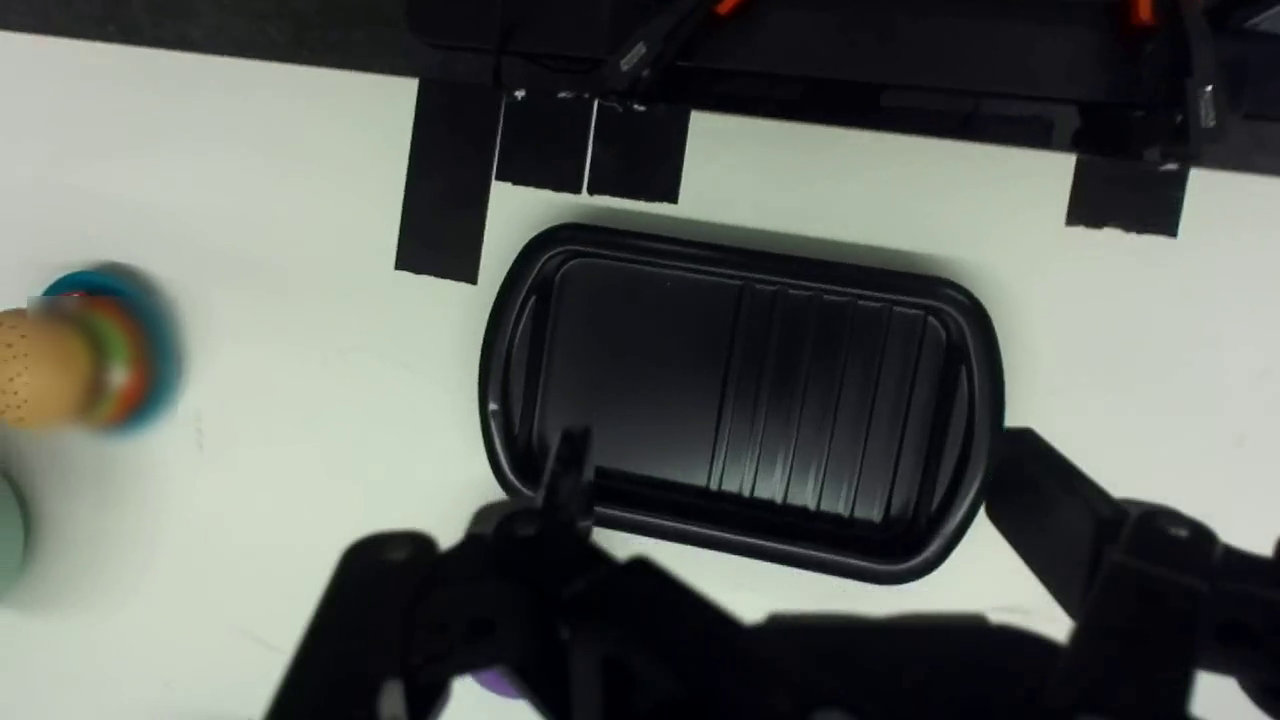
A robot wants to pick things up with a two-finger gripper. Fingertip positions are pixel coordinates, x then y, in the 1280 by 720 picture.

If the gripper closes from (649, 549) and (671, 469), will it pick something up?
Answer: Yes

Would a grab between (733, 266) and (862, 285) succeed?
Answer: No

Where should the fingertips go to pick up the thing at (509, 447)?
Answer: [[697, 555], [710, 479]]

